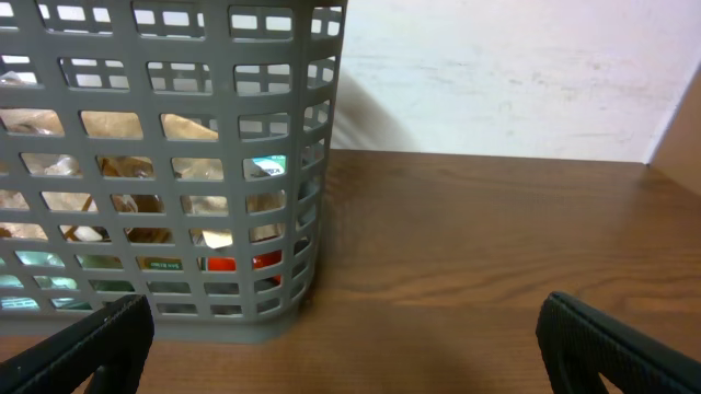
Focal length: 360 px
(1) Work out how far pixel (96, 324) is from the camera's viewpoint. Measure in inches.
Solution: It's about 2.9 inches away.
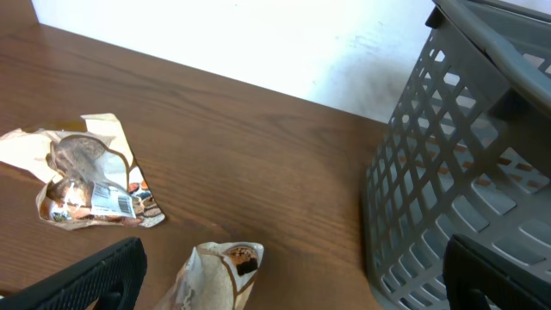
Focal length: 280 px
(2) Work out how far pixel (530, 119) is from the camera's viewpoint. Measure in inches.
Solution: It's about 5.7 inches away.
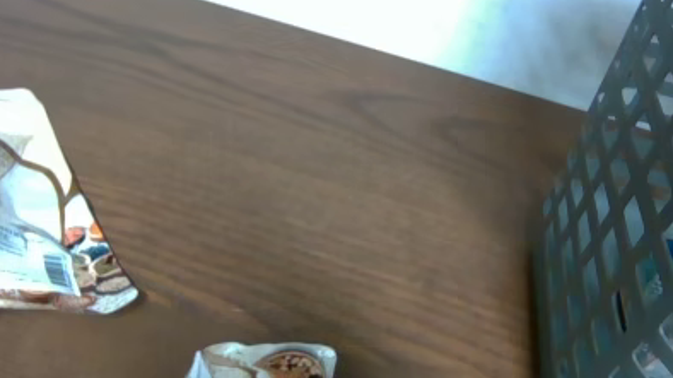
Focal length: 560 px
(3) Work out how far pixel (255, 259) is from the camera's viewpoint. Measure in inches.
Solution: It's about 14.8 inches away.
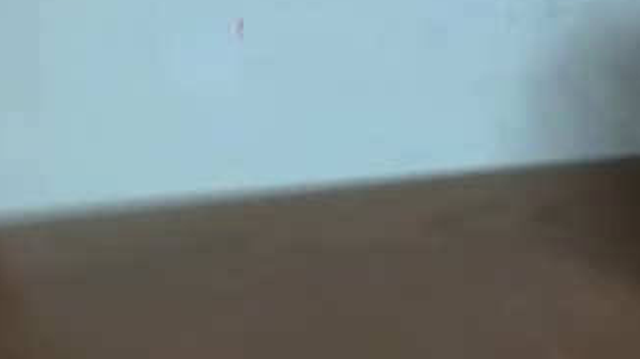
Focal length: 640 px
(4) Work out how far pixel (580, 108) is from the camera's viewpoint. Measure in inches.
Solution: It's about 23.3 inches away.
